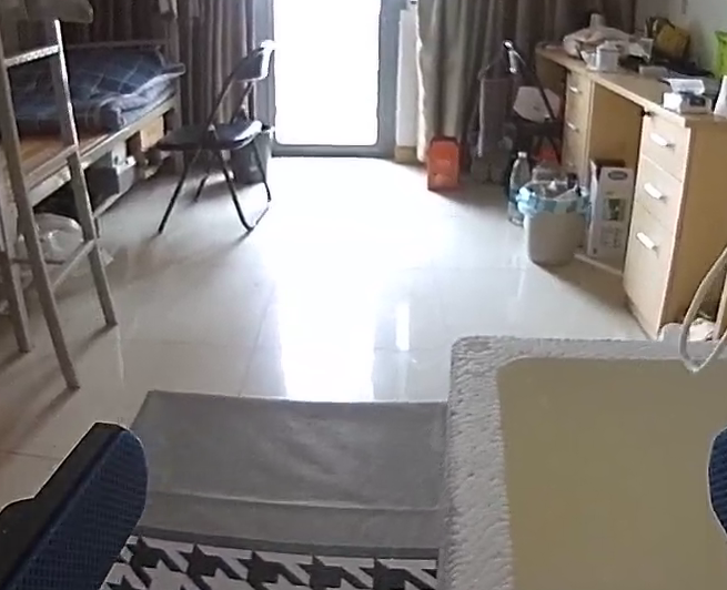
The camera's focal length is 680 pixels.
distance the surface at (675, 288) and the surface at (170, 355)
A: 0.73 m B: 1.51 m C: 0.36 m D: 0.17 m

B: 1.51 m

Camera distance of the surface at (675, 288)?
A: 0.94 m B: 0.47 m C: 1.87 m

C: 1.87 m

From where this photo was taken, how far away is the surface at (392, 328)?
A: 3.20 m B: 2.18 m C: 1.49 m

B: 2.18 m

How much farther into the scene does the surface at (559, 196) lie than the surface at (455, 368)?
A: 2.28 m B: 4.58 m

A: 2.28 m

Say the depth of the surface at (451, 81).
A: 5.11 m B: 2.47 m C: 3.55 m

C: 3.55 m

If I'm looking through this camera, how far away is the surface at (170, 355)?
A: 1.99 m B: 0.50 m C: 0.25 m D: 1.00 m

A: 1.99 m

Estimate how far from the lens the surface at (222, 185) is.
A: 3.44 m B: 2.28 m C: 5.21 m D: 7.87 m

A: 3.44 m

